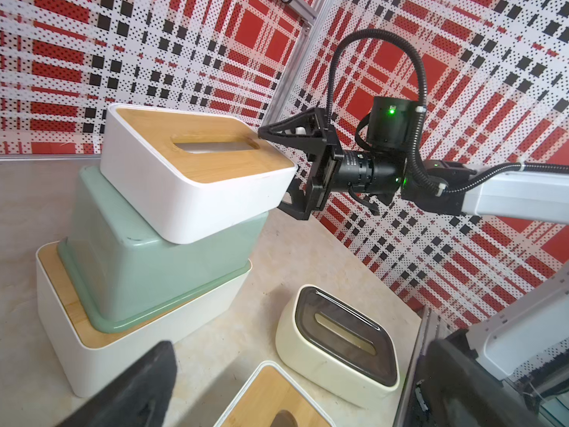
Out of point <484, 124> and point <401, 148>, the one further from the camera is point <484, 124>.
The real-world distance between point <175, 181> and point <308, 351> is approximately 29.8 centimetres.
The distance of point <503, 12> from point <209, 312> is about 81.4 centimetres.
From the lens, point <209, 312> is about 37.1 centimetres away.
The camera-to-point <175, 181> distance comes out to 19.4 centimetres.
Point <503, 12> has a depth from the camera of 53.0 centimetres.
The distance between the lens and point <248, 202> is 27.2 centimetres.
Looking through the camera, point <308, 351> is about 37.3 centimetres away.
